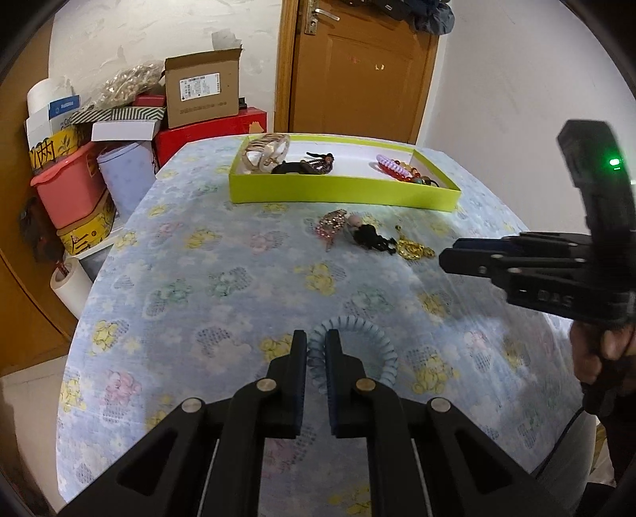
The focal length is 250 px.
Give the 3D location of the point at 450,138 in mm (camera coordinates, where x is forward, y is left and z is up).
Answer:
(1127, -808, 799)

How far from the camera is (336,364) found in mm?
93

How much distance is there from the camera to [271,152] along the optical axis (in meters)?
0.249

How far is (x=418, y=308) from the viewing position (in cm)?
16.9

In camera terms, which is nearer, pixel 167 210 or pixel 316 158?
pixel 167 210

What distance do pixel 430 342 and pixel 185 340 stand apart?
0.162 meters

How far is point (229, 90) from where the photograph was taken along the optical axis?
59.2 centimetres

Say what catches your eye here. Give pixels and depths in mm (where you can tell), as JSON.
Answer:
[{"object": "flowered tablecloth", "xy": [207, 286], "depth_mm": 165}, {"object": "coiled hair tie", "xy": [353, 350]}]

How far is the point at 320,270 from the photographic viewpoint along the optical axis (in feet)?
0.611

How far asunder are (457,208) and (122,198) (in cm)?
84.9

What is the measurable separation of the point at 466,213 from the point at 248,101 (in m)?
0.907

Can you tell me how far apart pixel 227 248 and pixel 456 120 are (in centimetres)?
150.0

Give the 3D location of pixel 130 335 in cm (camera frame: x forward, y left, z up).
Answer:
(12.9, 12.7, -4.3)

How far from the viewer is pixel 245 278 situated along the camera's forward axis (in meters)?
0.174

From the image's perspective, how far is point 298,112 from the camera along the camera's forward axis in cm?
86.8

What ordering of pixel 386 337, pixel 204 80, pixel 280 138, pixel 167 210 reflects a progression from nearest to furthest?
pixel 386 337 → pixel 167 210 → pixel 280 138 → pixel 204 80

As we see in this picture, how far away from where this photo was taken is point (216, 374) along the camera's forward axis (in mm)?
123
